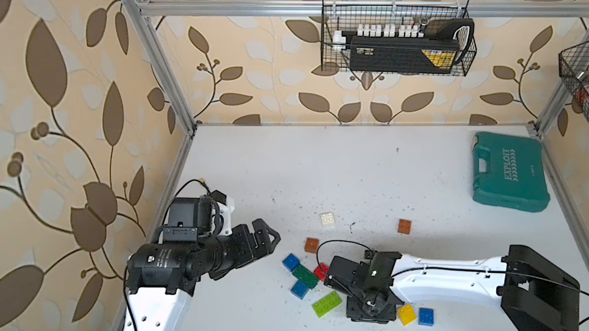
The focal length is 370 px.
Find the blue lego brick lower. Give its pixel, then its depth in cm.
(426, 316), 82.8 cm
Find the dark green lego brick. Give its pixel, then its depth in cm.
(306, 276), 89.8 cm
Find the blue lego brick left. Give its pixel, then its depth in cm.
(299, 289), 87.2 cm
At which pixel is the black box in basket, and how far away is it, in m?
(443, 44), 0.836 m
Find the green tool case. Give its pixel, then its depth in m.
(510, 170), 1.043 m
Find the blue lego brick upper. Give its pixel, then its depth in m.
(290, 261), 0.915 m
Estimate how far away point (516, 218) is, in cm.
100.8
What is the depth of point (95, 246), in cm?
83.3
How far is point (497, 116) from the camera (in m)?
1.23
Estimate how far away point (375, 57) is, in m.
0.86
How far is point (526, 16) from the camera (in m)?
0.97
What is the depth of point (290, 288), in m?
0.88
